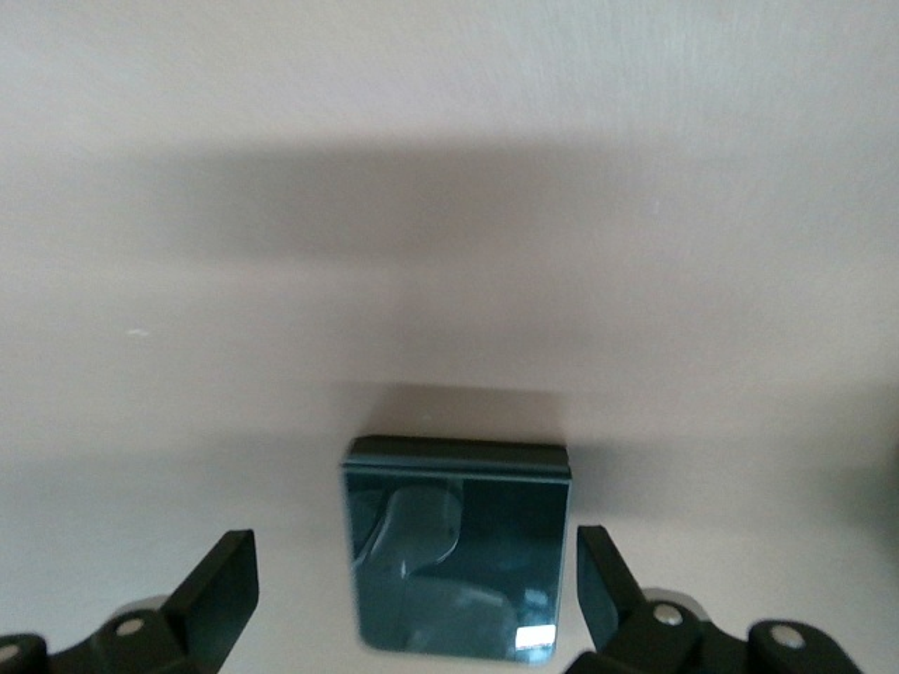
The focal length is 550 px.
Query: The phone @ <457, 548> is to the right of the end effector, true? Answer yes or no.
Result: Yes.
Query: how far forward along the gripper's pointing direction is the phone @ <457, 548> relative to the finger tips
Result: I'd say 1.3 cm.
